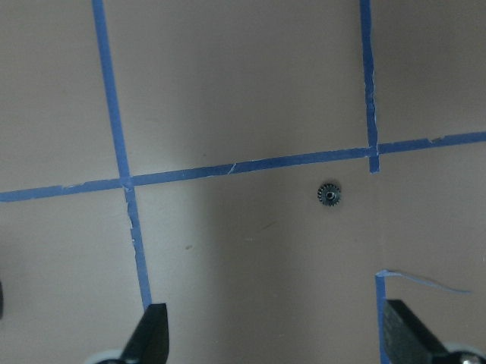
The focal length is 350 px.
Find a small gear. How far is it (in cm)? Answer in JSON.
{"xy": [329, 192], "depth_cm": 34.8}
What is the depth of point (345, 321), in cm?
37.1
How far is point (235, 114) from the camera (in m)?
0.337
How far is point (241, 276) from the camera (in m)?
0.362
